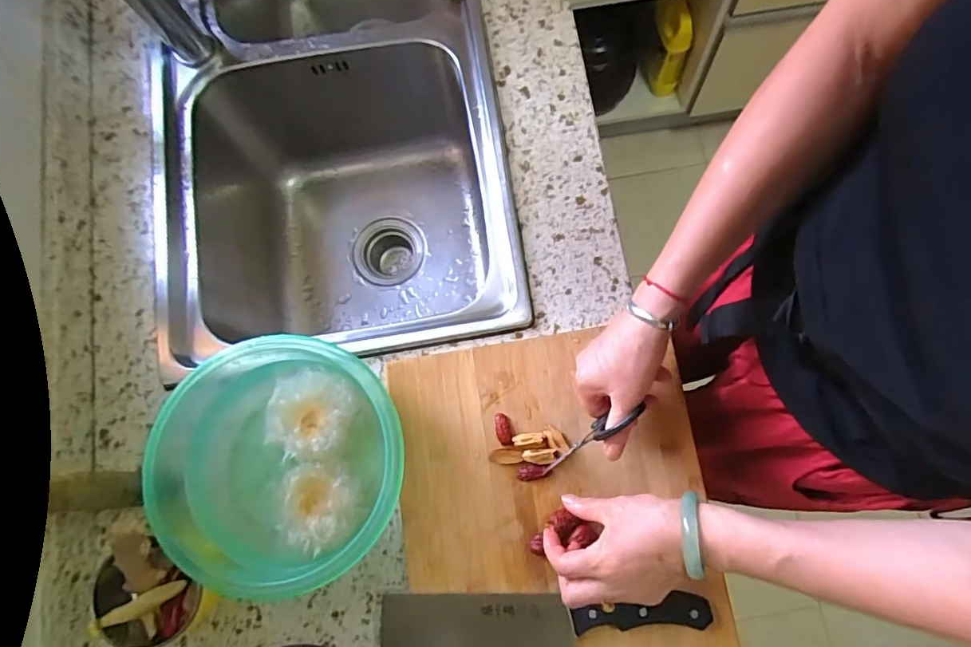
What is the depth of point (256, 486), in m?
0.441
